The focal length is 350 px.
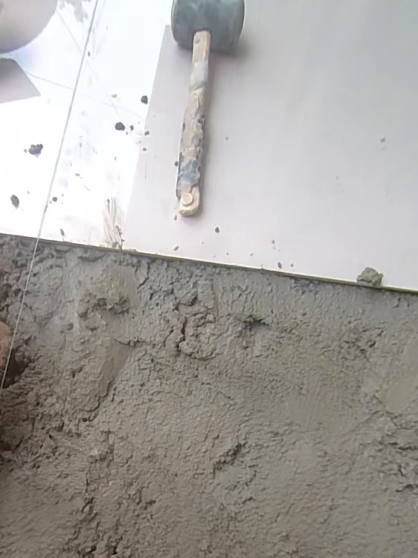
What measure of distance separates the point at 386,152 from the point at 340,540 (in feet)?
1.636

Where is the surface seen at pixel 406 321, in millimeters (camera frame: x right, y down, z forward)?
(239, 62, 469)

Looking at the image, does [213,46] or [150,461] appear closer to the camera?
[150,461]

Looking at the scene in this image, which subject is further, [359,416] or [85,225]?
[85,225]

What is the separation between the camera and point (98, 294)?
1.397ft

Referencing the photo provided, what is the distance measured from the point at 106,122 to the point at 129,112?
0.121 feet

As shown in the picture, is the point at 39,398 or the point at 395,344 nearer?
the point at 39,398

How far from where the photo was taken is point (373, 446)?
394mm

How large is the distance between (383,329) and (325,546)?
26.4 cm

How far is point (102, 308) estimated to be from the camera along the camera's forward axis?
42.2 centimetres

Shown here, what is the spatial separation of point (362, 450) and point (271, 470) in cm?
10.7

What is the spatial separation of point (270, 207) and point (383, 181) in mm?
159

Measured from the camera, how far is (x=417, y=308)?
47.9cm

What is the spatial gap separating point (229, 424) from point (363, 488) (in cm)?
16.2

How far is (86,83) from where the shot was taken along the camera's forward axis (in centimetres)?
58.3

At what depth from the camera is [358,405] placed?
0.417 meters

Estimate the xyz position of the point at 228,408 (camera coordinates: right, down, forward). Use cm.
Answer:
(2.2, 15.4, 39.4)

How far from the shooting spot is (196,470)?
1.177 ft

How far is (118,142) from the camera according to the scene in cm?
52.9

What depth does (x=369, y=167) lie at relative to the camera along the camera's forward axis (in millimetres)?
553

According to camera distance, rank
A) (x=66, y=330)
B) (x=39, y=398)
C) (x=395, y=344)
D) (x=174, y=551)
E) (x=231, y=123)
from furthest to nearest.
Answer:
1. (x=231, y=123)
2. (x=395, y=344)
3. (x=66, y=330)
4. (x=39, y=398)
5. (x=174, y=551)

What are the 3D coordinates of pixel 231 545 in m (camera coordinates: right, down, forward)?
(0.026, 0.288, 0.328)

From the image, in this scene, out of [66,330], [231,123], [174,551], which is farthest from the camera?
[231,123]
